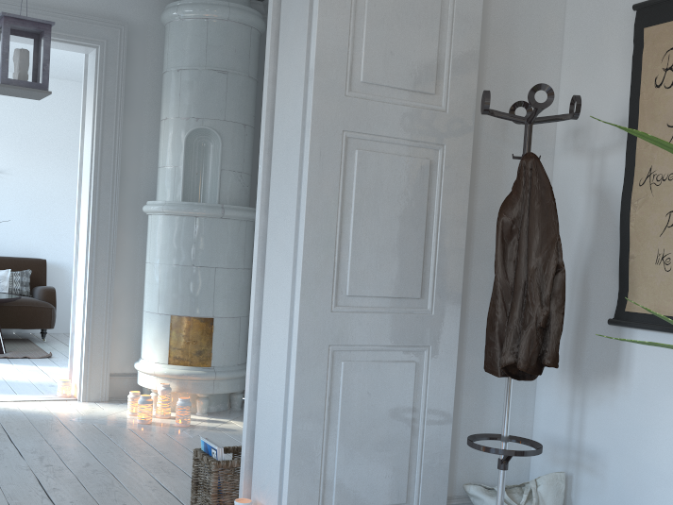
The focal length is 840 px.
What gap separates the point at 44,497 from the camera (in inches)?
132

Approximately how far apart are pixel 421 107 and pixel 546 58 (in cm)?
70

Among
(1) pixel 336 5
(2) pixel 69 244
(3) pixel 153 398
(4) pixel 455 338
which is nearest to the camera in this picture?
(1) pixel 336 5

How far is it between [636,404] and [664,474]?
0.25m

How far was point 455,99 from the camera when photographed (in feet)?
9.94

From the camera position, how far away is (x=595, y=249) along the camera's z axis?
317cm

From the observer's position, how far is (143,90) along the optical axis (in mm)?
5622

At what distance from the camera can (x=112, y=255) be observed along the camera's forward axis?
5491 mm

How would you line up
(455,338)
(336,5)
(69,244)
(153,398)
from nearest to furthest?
(336,5) → (455,338) → (153,398) → (69,244)

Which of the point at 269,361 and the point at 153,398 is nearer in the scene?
the point at 269,361

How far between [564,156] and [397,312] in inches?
38.5

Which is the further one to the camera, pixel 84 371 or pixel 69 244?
pixel 69 244

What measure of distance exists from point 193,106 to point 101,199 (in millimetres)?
876

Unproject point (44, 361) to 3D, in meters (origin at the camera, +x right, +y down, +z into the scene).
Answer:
(-2.51, 0.94, 7.06)

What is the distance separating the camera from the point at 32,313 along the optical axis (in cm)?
815

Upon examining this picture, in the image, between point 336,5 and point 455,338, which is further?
point 455,338

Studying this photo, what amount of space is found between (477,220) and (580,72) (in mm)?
703

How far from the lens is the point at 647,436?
114 inches

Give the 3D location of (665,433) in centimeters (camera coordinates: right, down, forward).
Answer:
(111, 61, 284)

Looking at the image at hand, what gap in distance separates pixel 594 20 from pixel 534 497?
70.9 inches

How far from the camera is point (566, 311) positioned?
3.27 metres

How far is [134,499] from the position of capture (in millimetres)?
3415

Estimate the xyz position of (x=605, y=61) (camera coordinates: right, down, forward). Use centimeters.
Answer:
(99, -70, 319)
